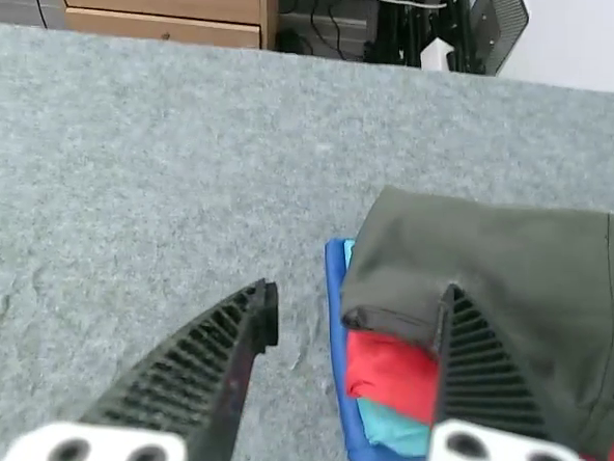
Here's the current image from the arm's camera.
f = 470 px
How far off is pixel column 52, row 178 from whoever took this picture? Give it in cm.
It's roughly 38.8 cm from the lens.
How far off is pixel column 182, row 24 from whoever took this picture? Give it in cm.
It's roughly 117.9 cm from the lens.
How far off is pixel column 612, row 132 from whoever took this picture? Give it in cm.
It's roughly 42.6 cm from the lens.
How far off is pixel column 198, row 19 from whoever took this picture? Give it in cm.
It's roughly 117.2 cm from the lens.
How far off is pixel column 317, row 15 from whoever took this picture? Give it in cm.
It's roughly 147.1 cm from the lens.
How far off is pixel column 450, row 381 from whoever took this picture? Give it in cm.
It's roughly 9.4 cm from the lens.
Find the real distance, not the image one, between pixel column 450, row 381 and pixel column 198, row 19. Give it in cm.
Looks like 125.1 cm.
